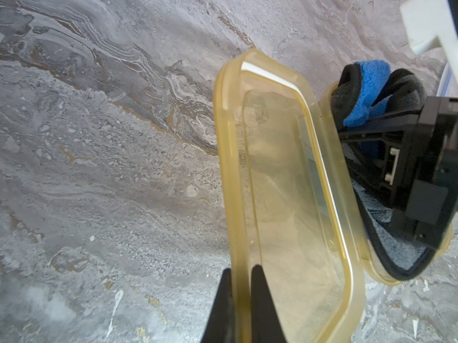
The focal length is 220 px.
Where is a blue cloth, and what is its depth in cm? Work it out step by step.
Position in the image: (376, 69)
Endpoints: (363, 123), (377, 60)
Span in pixels = sqrt((377 - 363)^2 + (123 - 60)^2) = 65 px
Real span: about 4.8 cm
Distance = focal length * real span / span in pixels = 220 * 4.8 / 65 = 16.2 cm
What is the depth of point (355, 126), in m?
0.17
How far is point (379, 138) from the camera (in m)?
0.15
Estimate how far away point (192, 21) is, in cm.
21.6
